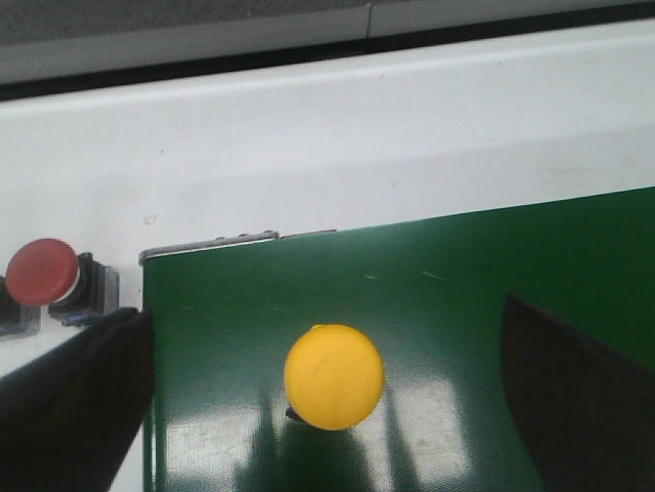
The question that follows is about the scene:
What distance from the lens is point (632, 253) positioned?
11.05 inches

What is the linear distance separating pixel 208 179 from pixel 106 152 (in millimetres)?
81

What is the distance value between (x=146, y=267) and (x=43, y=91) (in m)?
0.21

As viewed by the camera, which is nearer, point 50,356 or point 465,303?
point 50,356

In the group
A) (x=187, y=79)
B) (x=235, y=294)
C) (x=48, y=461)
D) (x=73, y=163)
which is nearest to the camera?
(x=48, y=461)

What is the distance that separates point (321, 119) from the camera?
1.280 feet

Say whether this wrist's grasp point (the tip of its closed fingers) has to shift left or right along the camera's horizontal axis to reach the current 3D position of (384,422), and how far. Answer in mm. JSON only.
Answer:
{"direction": "right", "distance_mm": 28}

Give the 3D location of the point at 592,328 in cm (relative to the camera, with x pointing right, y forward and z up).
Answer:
(13.8, 26.7, -5.4)

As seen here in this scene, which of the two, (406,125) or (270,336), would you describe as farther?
(406,125)

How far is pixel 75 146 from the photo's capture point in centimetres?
38.2

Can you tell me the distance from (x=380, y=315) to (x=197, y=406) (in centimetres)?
10.4

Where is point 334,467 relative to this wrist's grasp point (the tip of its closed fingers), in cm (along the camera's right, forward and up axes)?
(0.3, 12.8, -8.3)

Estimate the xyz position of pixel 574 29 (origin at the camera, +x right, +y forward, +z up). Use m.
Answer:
(0.202, 0.419, 0.161)

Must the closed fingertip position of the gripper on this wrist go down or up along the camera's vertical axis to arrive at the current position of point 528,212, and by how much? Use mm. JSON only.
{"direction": "up", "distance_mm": 40}

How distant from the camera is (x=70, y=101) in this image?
39.6cm

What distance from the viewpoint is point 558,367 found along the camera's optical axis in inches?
3.60

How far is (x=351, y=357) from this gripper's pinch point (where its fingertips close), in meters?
0.05

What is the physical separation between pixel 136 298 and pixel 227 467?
14.2 cm

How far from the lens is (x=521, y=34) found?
16.52 inches

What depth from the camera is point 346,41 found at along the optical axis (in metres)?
0.41

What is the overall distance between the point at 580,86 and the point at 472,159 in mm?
111

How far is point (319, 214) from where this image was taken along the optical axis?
1.181 ft

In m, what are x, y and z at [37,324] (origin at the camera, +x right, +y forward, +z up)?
(-0.192, 0.335, -0.065)

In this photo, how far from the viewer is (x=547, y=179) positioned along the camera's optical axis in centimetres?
36.8

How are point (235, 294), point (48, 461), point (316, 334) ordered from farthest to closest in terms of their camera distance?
point (235, 294), point (316, 334), point (48, 461)

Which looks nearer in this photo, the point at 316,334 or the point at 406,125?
the point at 316,334

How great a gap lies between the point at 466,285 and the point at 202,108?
0.799 feet
